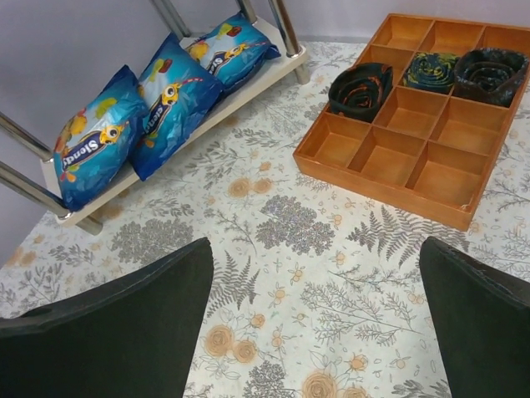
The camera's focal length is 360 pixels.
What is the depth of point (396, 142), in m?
0.531
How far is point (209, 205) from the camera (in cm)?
59.0
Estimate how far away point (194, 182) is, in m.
0.623
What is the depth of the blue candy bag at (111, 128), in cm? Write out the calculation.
Physical size ≈ 18.0 cm
Opposite edges: (58, 182), (141, 100)
Size in pixels = √((141 - 58)² + (182 - 100)²) = 117 px
Depth = focal length × physical size / size in pixels = 360 × 18.0 / 117 = 55.4 cm
